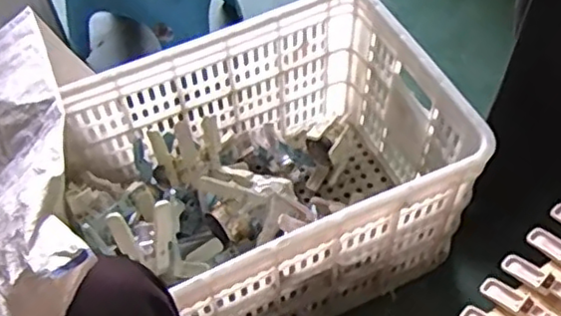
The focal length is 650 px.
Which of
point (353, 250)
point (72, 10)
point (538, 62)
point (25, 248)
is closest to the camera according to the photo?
point (25, 248)

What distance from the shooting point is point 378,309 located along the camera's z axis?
971mm

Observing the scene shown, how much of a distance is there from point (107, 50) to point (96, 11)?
127 millimetres

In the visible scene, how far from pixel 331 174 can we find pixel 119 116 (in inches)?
14.01

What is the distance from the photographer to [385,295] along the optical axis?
971 millimetres

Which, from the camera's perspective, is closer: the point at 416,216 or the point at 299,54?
the point at 416,216

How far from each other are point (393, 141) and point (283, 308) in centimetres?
33.7

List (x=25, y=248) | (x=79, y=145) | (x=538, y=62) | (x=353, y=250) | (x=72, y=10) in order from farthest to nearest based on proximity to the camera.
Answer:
(x=72, y=10) → (x=79, y=145) → (x=353, y=250) → (x=538, y=62) → (x=25, y=248)

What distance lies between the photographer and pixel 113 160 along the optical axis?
3.293ft

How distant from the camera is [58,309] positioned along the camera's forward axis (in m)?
0.509

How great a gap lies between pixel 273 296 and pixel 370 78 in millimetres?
394

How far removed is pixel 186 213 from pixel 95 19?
1.667 feet

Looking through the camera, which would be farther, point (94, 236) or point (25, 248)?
point (94, 236)

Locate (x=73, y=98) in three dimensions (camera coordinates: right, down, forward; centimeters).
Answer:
(-28.0, -8.0, 87.2)

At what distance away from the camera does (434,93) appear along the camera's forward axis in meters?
0.861

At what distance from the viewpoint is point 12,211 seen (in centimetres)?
54.9

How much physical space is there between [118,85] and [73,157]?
144 mm

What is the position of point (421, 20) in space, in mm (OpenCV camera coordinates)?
(282, -275, 1319)

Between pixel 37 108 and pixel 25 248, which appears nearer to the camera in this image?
pixel 25 248

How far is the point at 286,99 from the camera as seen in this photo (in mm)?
1072

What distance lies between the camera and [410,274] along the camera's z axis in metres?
0.976

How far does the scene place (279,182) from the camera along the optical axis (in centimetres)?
89.5

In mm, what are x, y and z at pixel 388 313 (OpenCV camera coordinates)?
(159, 232, 969)
